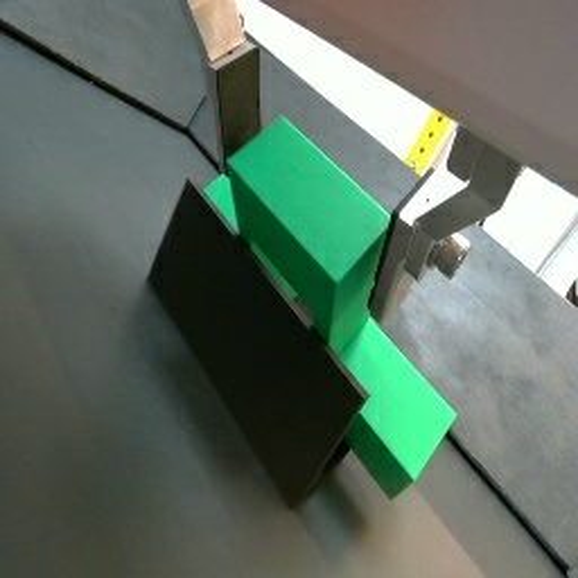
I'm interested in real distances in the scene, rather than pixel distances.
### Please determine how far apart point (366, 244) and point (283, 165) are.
41 mm

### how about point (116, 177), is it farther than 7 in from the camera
yes

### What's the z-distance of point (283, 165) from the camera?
138 mm

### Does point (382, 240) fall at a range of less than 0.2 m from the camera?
yes

